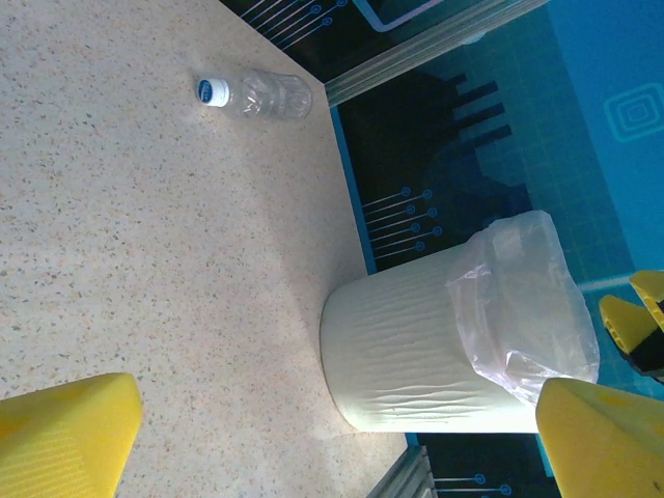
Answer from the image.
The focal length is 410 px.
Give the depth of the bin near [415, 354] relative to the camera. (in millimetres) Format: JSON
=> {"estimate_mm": 467}
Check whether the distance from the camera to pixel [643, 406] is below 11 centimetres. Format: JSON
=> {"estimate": true}
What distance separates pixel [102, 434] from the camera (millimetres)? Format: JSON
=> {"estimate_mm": 80}
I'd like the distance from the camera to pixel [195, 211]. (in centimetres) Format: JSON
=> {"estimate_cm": 41.2}
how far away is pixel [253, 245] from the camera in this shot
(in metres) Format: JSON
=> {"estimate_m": 0.478}
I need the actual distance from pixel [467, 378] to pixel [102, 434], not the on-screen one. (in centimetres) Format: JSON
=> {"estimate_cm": 41.6}
